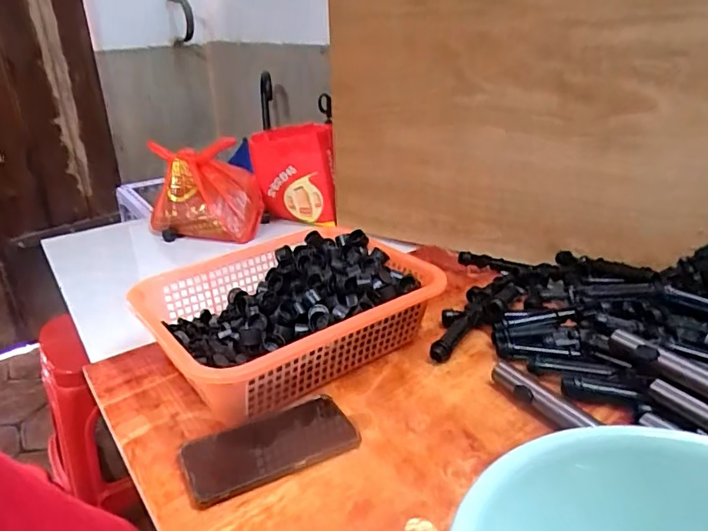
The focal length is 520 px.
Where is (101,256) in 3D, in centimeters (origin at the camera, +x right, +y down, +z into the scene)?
(-49.5, -1.7, 98.8)

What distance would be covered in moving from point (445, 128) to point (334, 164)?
0.822 feet

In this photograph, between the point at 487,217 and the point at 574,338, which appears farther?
the point at 487,217

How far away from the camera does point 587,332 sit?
65.8 centimetres

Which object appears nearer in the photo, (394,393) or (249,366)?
(249,366)

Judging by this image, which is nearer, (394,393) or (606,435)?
(606,435)

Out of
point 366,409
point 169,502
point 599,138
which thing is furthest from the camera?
point 599,138

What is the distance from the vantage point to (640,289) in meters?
0.71

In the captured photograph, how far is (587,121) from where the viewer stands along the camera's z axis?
0.81 metres

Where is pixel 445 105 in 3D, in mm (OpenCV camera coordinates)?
(154, -270, 902)

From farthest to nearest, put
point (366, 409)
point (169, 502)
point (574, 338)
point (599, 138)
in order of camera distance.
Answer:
point (599, 138), point (574, 338), point (366, 409), point (169, 502)

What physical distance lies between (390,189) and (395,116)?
14.9 centimetres

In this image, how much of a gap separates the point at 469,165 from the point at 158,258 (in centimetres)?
63.9

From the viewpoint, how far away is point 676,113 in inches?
29.79

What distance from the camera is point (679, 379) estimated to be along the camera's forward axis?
545mm

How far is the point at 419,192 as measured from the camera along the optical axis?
0.98m

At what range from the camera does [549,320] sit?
0.70 metres

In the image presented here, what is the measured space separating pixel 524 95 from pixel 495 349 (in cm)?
45.1

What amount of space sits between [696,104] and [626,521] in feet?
1.97

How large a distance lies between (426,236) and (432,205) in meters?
0.06

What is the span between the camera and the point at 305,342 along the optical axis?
0.52 meters

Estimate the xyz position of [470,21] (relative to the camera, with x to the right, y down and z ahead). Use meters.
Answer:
(0.186, -0.393, 0.862)

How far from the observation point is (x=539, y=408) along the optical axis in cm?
56.4
